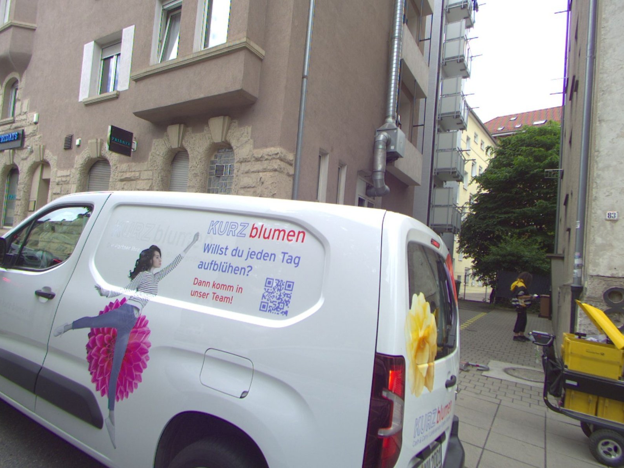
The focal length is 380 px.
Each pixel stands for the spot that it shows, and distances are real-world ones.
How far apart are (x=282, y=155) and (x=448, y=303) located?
6.01 metres

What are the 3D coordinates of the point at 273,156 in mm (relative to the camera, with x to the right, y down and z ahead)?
(-780, -1485, 7680)

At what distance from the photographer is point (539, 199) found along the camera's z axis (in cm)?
2145

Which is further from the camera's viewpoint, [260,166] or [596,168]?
[260,166]

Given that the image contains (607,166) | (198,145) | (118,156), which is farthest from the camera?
(118,156)

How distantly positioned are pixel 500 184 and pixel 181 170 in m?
18.5

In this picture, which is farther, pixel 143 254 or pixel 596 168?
pixel 596 168

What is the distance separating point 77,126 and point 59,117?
1.24m

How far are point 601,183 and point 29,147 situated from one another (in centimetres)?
1603

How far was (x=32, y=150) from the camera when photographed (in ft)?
43.0

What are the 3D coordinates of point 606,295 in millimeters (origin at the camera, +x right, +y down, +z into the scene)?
(3556, 717, 4719)

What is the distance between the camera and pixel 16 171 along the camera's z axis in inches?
575

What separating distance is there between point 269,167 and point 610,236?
217 inches

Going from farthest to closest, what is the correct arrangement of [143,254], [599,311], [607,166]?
[607,166] → [599,311] → [143,254]

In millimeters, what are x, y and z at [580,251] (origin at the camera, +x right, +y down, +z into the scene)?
(4514, 284, 6576)

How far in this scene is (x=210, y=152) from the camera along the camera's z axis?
8.84 metres

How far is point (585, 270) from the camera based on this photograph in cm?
547

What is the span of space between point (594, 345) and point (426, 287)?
3443 millimetres

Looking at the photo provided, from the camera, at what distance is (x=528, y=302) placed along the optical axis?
9572 mm

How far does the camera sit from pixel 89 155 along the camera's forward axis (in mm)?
11288

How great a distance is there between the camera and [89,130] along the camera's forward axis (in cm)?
1141

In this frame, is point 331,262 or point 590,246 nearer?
point 331,262

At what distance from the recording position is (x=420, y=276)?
1.71m
